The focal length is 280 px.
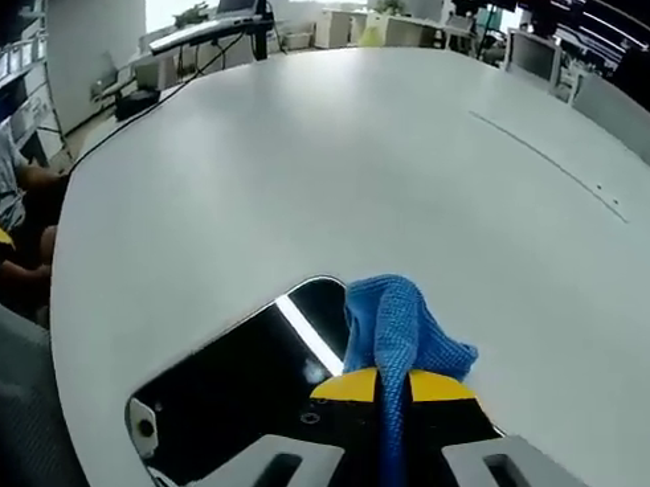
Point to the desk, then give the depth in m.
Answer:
(335, 163), 0.245 m

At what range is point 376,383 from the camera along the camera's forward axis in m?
0.092

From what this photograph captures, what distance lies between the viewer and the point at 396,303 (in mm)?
120

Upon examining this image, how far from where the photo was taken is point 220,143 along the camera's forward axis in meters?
0.278

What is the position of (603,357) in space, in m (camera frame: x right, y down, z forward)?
(0.189, 0.083, 0.108)

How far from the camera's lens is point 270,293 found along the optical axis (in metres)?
0.160

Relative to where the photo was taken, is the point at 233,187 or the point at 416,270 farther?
the point at 233,187

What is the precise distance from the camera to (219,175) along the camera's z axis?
0.782ft

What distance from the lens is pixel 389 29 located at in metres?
2.829

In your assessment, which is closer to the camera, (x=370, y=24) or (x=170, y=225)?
(x=170, y=225)

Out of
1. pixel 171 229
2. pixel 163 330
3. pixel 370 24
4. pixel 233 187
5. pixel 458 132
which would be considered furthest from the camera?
pixel 370 24

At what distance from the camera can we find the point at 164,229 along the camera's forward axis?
0.197 m

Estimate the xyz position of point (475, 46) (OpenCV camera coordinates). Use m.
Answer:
(1.949, -2.812, 2.762)

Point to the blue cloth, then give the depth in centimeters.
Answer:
(395, 328), 11.0 centimeters

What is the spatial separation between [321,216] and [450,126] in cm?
23.8

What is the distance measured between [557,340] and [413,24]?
14.233ft

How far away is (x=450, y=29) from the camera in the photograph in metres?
2.639

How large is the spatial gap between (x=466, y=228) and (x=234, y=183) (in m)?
0.193

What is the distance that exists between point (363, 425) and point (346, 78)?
498 mm
